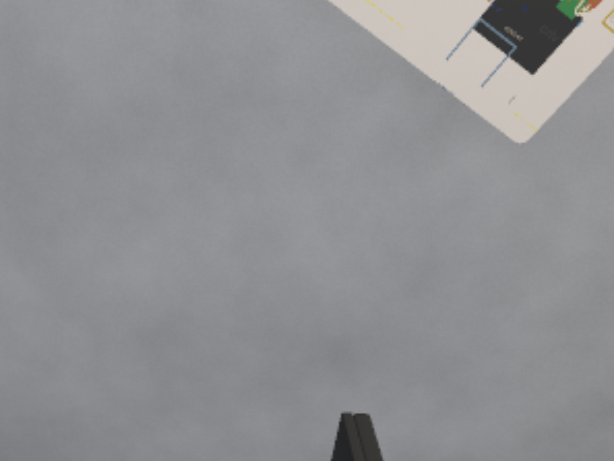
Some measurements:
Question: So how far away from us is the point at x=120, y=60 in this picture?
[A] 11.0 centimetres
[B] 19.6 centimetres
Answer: [B] 19.6 centimetres

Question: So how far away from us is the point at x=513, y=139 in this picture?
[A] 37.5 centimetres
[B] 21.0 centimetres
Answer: [B] 21.0 centimetres

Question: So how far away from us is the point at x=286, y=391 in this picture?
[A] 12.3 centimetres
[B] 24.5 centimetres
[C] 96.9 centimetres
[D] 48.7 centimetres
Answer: [B] 24.5 centimetres

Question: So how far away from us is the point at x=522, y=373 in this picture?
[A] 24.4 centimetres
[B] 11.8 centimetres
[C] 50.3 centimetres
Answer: [A] 24.4 centimetres

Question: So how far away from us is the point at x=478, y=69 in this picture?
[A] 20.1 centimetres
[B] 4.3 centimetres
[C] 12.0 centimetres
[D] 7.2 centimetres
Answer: [A] 20.1 centimetres

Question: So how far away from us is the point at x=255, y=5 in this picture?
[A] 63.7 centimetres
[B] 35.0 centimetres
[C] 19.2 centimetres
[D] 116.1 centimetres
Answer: [C] 19.2 centimetres

